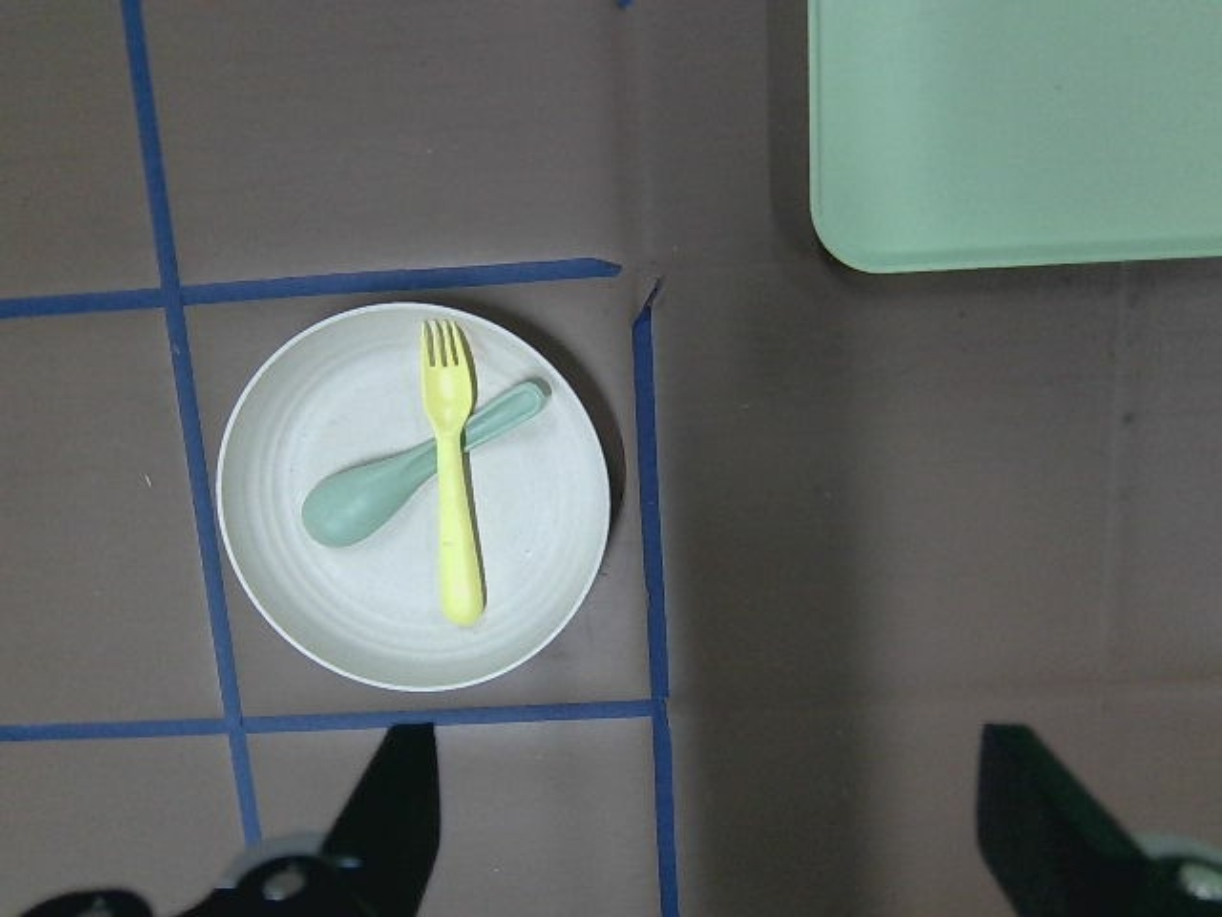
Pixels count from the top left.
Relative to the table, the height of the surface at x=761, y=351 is 0.0 centimetres.
